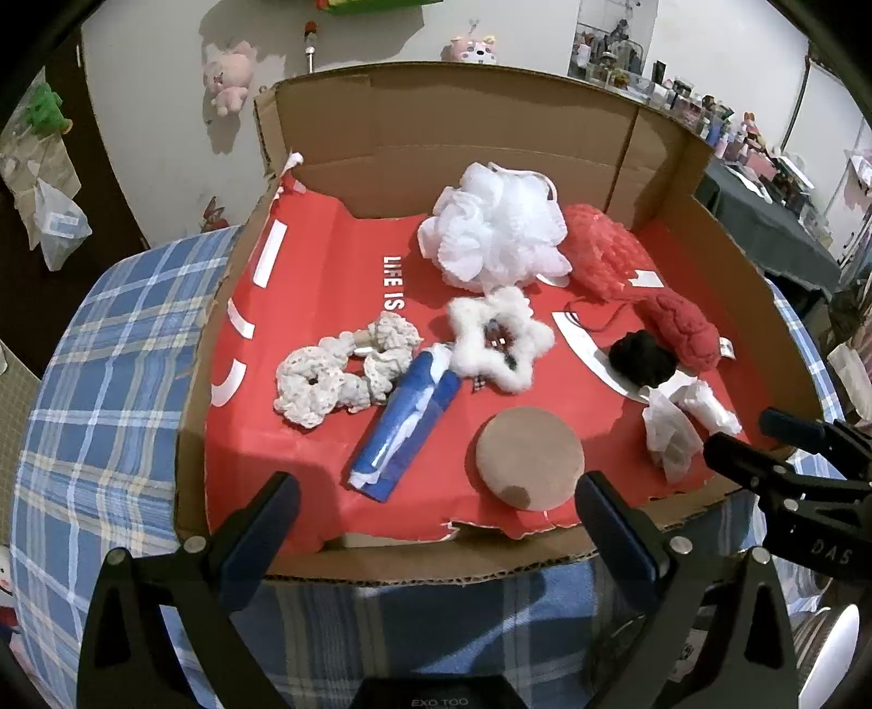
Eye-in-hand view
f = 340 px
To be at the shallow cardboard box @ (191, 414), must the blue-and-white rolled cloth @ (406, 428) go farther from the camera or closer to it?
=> Closer.
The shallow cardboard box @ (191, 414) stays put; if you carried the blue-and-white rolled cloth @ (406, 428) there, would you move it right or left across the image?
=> Left.
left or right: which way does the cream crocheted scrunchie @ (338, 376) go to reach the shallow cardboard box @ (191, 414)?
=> Left.
